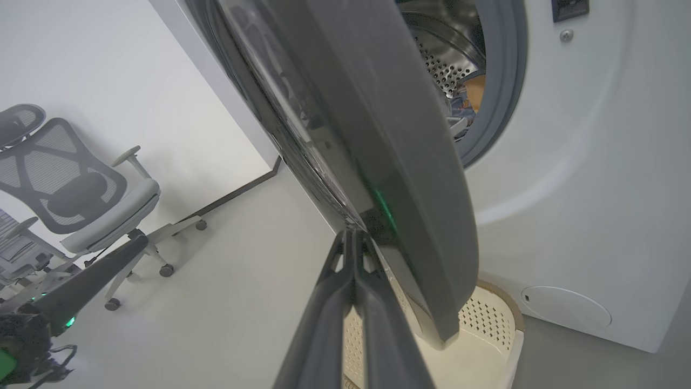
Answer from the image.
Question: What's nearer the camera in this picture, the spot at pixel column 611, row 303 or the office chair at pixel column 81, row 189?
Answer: spot at pixel column 611, row 303

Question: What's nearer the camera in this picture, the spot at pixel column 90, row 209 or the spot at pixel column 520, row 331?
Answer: spot at pixel column 520, row 331

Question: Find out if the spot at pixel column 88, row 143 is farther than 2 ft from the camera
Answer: Yes

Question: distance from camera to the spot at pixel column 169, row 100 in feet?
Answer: 4.8

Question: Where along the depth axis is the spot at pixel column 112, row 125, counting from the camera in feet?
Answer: 4.9

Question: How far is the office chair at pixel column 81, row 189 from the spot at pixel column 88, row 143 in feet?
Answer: 0.9

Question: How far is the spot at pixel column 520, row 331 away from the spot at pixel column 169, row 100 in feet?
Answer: 5.9

